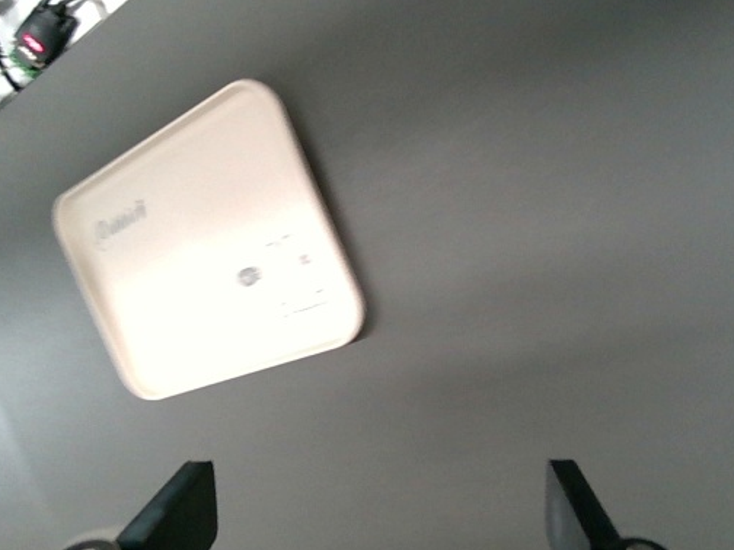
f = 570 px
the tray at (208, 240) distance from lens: 508 mm
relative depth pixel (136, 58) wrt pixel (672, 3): 199 mm
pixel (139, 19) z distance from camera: 485 mm
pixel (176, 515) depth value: 130 mm
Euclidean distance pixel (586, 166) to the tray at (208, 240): 323 mm
